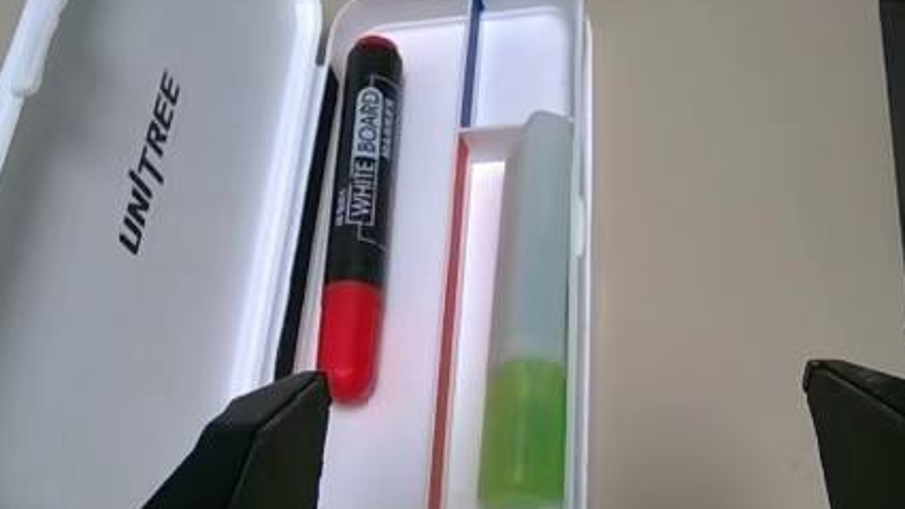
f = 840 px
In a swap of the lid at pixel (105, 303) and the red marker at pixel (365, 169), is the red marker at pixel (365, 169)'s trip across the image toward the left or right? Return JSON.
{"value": "left"}
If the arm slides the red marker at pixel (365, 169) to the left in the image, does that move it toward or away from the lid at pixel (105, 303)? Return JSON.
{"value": "toward"}
